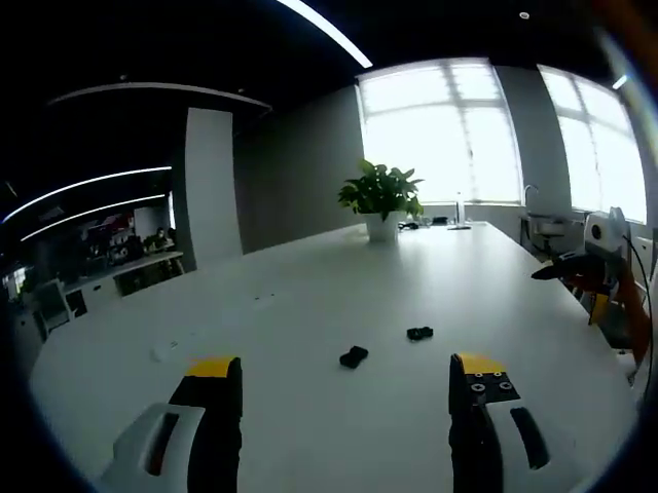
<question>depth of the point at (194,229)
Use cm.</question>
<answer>262.7cm</answer>
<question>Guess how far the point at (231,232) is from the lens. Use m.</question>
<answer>3.207m</answer>
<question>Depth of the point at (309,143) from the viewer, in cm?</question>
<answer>269.3cm</answer>
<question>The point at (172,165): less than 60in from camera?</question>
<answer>No</answer>
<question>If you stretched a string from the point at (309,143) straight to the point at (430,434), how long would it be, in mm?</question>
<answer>3139mm</answer>
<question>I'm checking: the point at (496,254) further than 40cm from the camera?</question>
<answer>Yes</answer>
